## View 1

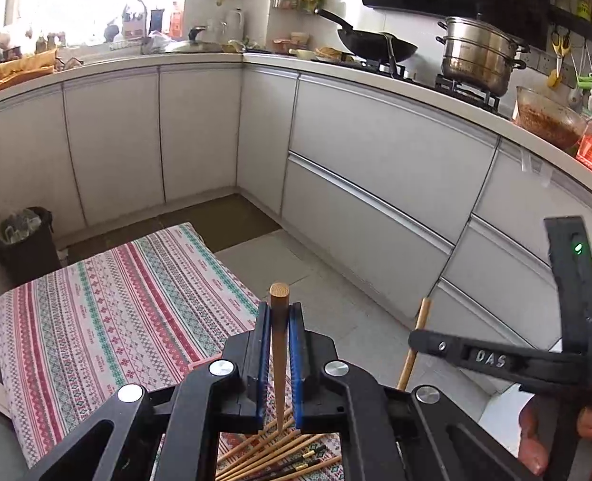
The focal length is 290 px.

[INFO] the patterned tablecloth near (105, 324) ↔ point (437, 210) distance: 86.5 cm
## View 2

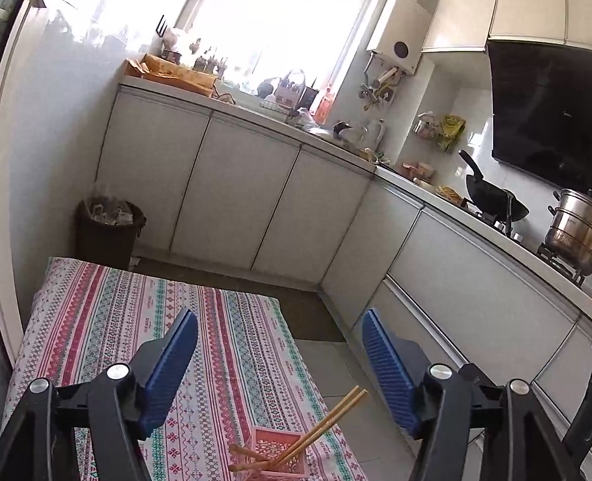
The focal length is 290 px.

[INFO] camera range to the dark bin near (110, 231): 85.4 cm
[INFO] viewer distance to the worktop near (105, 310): 50.4 cm
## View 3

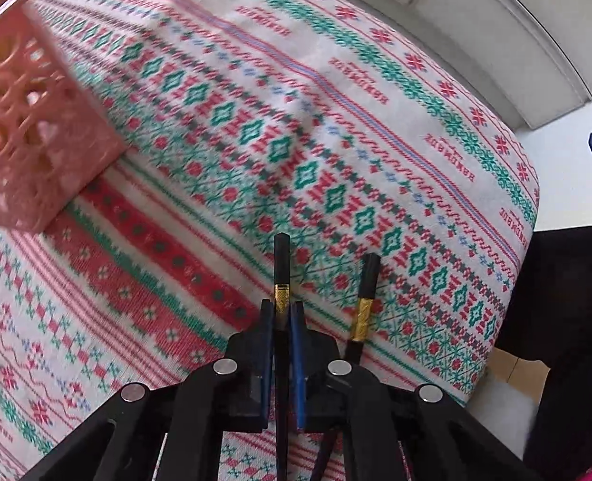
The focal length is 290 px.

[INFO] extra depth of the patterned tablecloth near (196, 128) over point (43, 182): 3.7 cm
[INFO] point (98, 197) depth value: 11.2 cm
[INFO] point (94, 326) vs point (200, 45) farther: point (200, 45)
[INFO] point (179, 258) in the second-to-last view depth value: 127.7 cm
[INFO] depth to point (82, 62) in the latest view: 11.4 cm
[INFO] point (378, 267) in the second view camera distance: 122.0 cm
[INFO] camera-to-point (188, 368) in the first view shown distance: 46.6 cm
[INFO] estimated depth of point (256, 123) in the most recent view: 12.8 cm
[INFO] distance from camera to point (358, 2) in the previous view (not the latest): 152.0 cm
